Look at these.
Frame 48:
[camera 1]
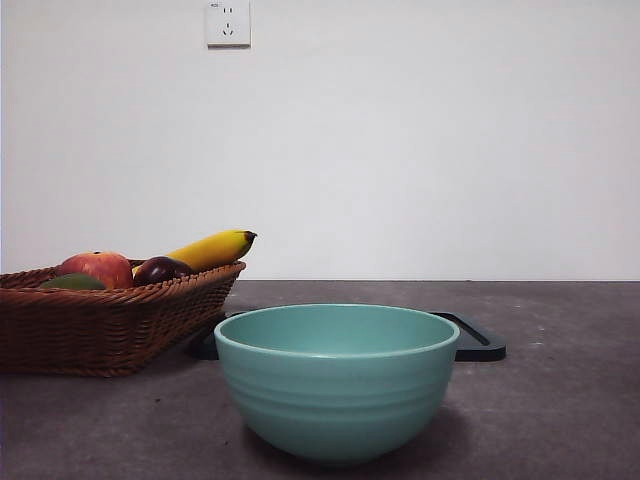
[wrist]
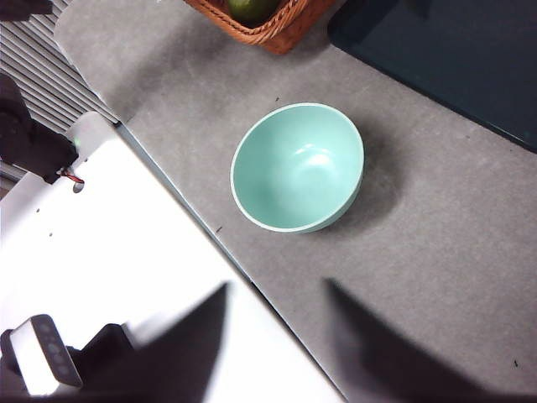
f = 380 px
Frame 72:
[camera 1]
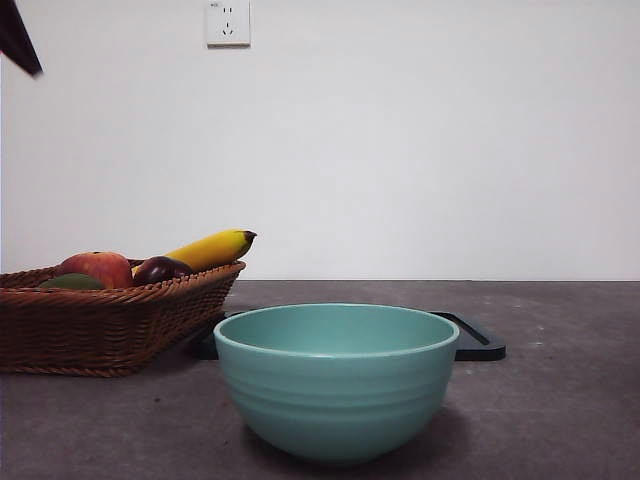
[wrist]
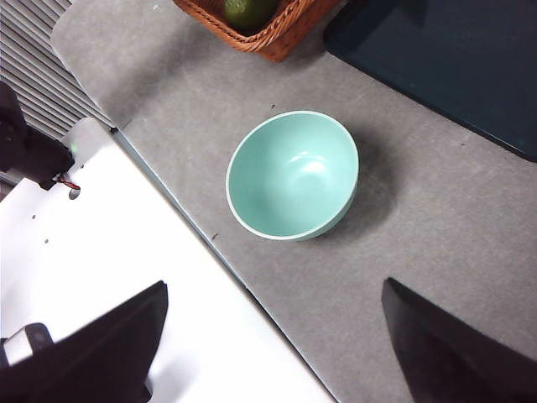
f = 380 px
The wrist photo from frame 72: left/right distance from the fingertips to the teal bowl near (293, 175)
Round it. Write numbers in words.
Right: two centimetres.
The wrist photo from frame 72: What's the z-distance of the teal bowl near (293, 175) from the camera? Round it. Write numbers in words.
Thirty-eight centimetres.
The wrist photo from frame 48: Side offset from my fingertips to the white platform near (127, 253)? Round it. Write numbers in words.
Left: seventeen centimetres.
